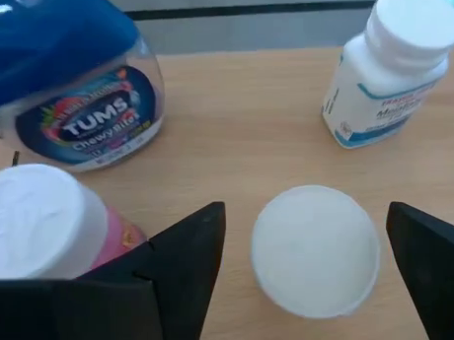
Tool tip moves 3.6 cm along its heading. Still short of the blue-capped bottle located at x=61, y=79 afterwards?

no

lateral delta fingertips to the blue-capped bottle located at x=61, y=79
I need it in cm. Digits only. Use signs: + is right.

-9.0

